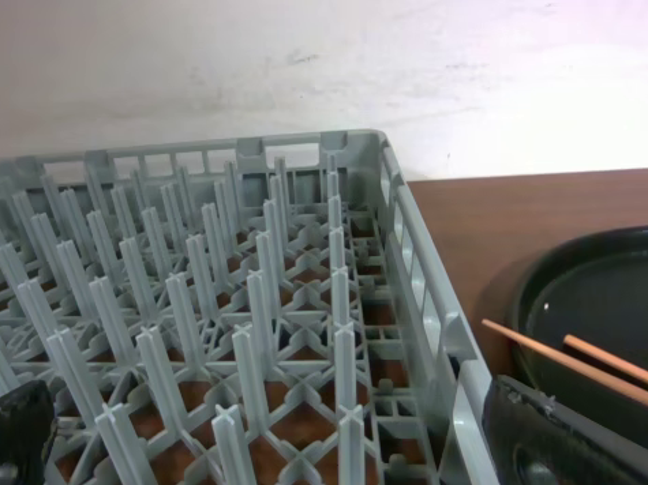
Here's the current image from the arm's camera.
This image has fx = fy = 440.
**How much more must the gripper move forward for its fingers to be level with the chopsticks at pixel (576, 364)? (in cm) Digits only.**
14.5

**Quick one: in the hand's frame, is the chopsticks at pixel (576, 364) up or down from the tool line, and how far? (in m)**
down 0.116

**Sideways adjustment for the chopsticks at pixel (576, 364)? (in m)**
right 0.191

